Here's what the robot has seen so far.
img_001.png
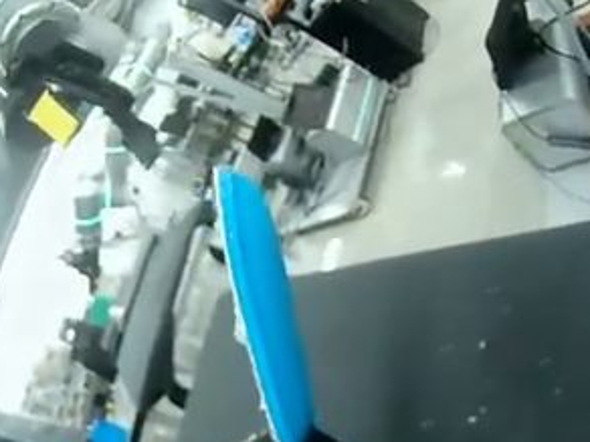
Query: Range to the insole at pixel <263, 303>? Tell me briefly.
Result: Looks like 0.10 m.
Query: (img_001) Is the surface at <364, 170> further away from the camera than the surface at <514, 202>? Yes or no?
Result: yes
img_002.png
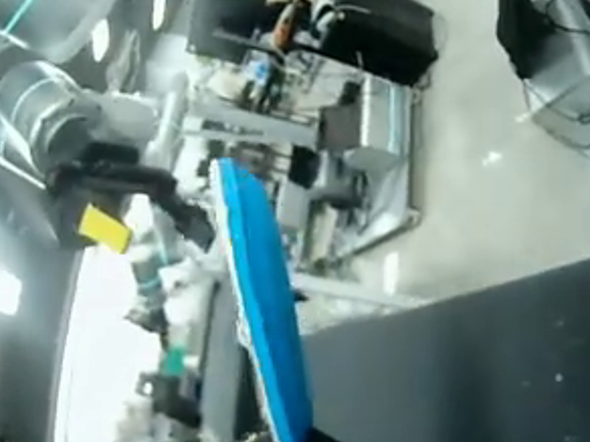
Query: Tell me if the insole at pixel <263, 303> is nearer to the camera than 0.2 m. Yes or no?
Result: yes
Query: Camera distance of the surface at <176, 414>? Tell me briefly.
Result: 4.37 m or so.
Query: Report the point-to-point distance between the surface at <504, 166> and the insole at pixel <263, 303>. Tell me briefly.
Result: That's roughly 1.47 m.
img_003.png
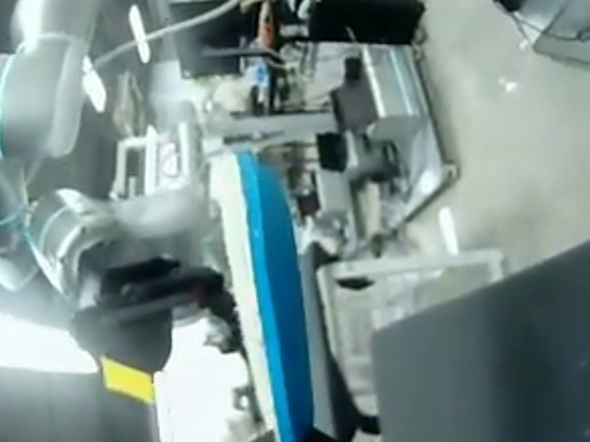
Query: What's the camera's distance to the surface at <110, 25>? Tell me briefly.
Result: Approximately 4.82 m.
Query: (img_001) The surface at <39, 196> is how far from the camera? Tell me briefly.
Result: I'd estimate 4.30 m.
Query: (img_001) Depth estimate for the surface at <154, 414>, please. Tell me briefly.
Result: The surface at <154, 414> sits about 1.19 m away.
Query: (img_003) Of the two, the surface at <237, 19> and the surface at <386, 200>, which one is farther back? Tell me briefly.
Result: The surface at <386, 200> is deeper.
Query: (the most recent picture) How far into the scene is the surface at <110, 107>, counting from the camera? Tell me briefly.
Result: Somewhere near 5.13 m.
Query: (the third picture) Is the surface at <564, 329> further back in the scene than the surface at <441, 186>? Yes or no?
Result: no
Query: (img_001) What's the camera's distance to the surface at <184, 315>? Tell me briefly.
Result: Roughly 1.24 m from the viewpoint.
